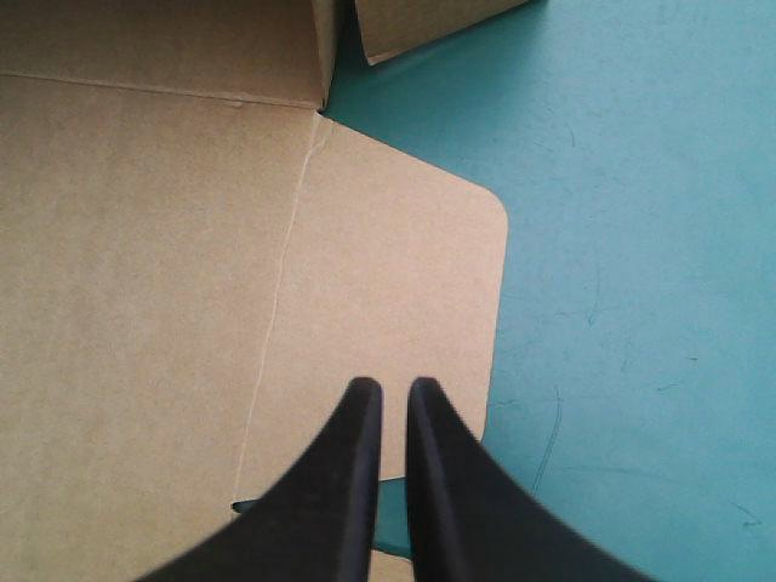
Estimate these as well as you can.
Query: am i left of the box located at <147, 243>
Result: No.
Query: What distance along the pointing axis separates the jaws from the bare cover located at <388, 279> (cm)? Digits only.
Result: 14.6
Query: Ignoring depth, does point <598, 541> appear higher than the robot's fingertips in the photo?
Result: No.
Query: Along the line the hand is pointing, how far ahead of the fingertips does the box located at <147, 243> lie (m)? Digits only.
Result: 0.166
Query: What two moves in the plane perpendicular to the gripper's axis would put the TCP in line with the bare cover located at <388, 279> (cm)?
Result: left 0.1; down 2.9
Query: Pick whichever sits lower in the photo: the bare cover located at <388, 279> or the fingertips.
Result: The fingertips.
